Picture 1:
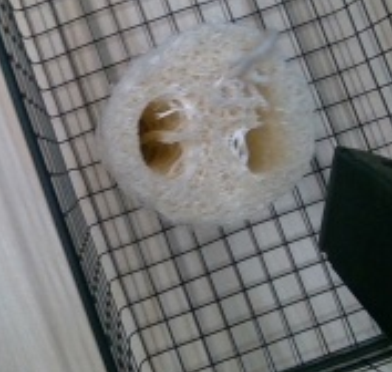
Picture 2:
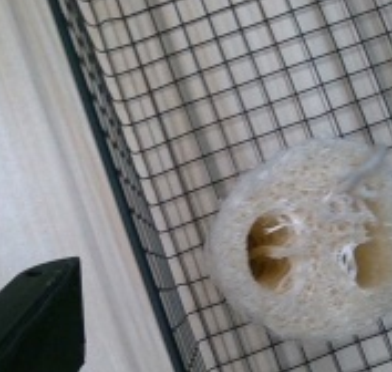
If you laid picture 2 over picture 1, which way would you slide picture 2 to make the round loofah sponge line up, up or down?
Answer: up
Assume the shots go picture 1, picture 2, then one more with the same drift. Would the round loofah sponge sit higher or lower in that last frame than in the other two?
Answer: lower
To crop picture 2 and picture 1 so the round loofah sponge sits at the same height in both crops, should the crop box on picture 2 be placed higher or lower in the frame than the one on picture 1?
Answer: lower
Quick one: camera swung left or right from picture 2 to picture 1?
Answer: right
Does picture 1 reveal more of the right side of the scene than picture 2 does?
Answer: yes
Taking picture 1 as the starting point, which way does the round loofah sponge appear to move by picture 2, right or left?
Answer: right
